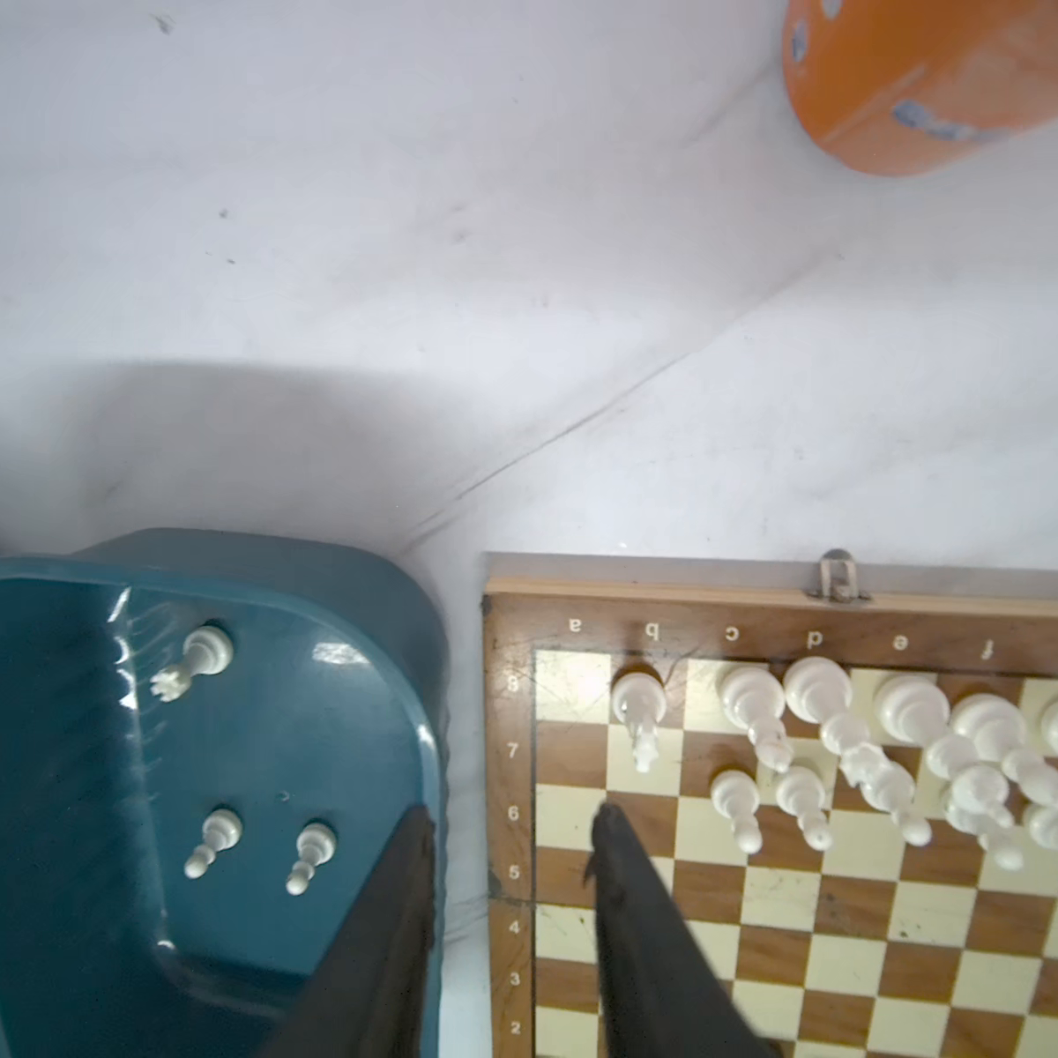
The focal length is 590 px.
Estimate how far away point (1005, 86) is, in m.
0.10
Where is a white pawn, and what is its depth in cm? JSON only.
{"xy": [637, 692], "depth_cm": 19.6}
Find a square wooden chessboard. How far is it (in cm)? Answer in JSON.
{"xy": [878, 945], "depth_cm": 21.5}
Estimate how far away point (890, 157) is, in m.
0.15
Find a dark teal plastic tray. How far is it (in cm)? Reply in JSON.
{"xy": [114, 957], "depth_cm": 25.9}
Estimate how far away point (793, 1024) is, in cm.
22.8
